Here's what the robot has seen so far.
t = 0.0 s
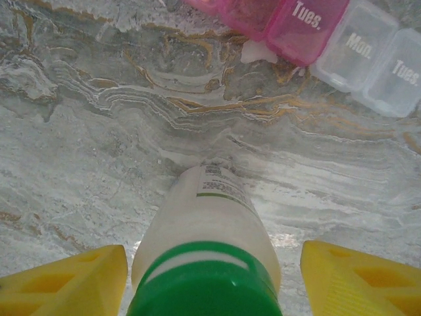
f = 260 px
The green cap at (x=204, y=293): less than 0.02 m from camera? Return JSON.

{"estimate": false}

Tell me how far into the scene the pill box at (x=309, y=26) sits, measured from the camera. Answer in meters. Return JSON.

{"estimate_m": 0.128}

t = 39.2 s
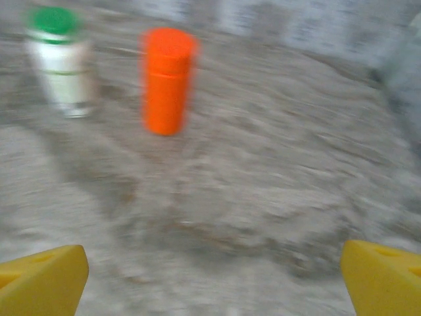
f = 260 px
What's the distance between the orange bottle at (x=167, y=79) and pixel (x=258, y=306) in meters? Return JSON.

{"estimate_m": 0.223}

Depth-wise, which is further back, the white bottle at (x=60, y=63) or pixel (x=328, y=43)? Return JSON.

{"estimate": "pixel (x=328, y=43)"}

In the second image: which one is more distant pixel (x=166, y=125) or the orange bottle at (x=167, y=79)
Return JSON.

{"estimate": "pixel (x=166, y=125)"}

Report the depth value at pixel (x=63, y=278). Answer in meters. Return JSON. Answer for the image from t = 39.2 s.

{"estimate_m": 0.080}

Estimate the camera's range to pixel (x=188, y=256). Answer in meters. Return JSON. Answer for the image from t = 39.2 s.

{"estimate_m": 0.237}

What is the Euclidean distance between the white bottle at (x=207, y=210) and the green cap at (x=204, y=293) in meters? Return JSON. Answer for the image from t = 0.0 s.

{"estimate_m": 0.033}

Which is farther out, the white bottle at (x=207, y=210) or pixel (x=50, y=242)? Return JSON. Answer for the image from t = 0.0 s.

{"estimate": "pixel (x=50, y=242)"}

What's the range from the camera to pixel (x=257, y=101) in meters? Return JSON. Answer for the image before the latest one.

{"estimate_m": 0.156}

